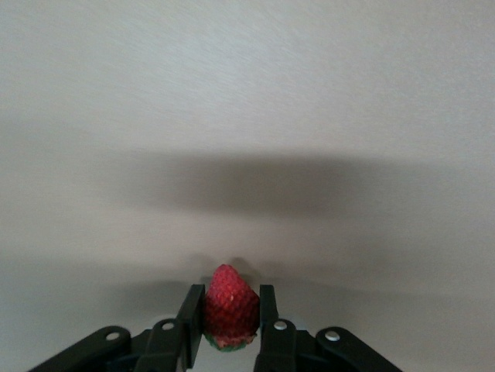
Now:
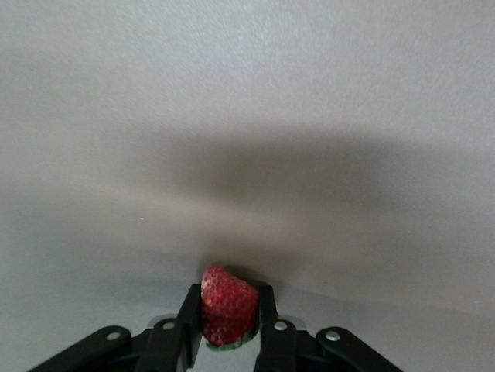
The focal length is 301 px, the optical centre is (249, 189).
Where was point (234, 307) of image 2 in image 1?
moved
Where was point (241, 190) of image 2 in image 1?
[284, 296]
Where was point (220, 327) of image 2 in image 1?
moved
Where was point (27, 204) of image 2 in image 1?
[98, 324]
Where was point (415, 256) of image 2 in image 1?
[436, 333]
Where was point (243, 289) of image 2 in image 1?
moved
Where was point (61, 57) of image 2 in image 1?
[129, 207]
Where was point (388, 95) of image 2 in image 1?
[397, 213]
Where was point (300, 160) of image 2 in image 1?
[331, 268]
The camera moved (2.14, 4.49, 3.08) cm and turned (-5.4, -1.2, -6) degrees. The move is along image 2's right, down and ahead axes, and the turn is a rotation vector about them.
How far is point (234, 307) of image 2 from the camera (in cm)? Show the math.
Same point in image 1: it moved, so can't triangulate
Depth ≈ 13.6 cm
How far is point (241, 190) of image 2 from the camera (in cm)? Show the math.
Same point in image 1: (284, 296)
Lens distortion: small
With the camera's turn undone = (284, 296) rotated by (5.4, 1.2, 6) degrees = (280, 269)
Parallax in y = 269 − 190 = 79 px
Pixels from centre = 269 − 189 = 80 px
Depth = (focal length × move down − pixels from centre × move ahead) ÷ parallax = (301 × 4.49 − 80 × 3.08) ÷ 79 = (1351.49 − 246.4) ÷ 79 = 1105.09 ÷ 79 = 14.0 cm
